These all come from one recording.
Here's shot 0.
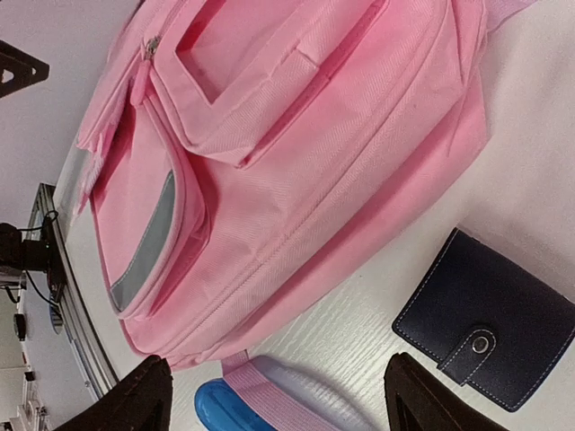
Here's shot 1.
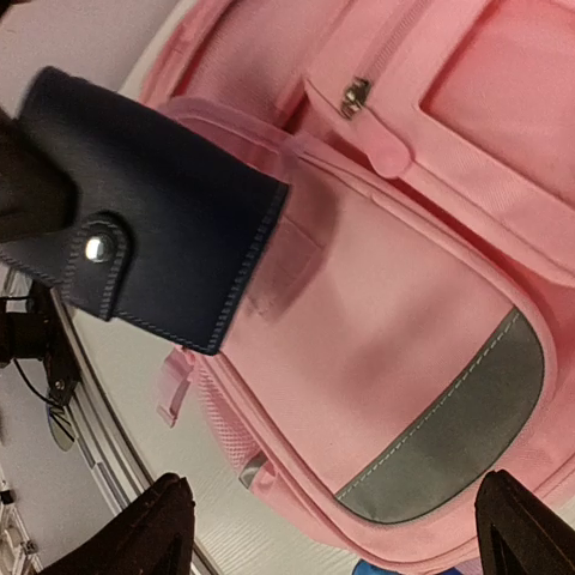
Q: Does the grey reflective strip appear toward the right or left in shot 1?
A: Right
